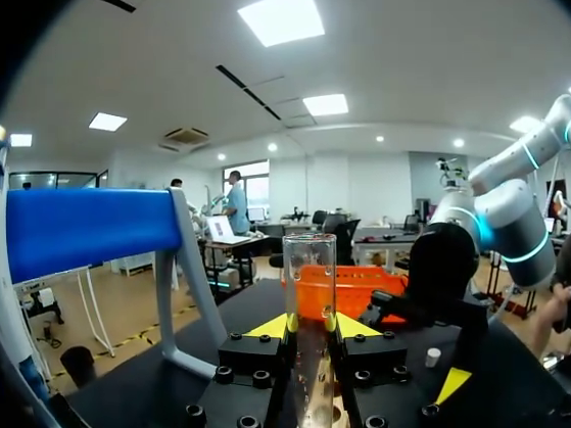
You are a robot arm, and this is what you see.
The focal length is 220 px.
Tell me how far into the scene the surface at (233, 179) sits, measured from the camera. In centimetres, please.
approximately 304.5 centimetres
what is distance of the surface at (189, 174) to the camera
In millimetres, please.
approximately 5325 millimetres
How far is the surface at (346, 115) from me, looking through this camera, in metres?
approximately 3.347 metres
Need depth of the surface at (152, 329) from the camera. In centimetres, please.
approximately 155.6 centimetres
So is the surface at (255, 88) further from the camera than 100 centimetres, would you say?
yep
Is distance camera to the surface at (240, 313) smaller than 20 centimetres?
nope
